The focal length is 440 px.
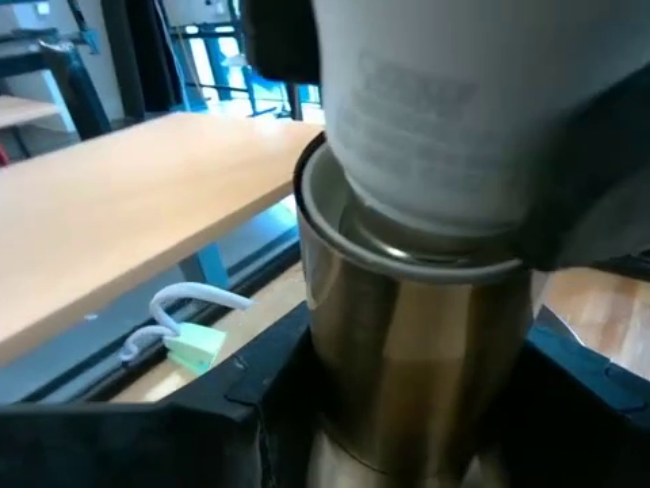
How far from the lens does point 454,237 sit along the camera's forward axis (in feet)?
0.20

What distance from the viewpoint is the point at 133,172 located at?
877 millimetres

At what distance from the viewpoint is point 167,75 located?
2.74 m

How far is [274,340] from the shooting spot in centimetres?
8.3

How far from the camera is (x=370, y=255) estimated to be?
61 millimetres

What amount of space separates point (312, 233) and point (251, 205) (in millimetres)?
636

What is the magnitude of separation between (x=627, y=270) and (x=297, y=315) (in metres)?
0.56

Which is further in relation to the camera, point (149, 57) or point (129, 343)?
point (149, 57)

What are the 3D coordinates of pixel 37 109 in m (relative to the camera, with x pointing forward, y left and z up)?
(2.009, 1.266, 0.593)

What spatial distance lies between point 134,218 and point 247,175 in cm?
20.4

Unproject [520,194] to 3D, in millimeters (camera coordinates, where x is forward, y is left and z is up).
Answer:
(54, -25, 6)

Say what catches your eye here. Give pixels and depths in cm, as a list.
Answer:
- silvery metal socket [396, 353]: 6.8 cm

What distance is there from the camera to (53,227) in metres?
0.69

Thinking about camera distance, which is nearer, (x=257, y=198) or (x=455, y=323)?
(x=455, y=323)

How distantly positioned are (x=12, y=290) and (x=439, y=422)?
0.61 m

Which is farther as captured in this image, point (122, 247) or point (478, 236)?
point (122, 247)

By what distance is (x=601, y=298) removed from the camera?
484mm

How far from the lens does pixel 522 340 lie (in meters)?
0.07
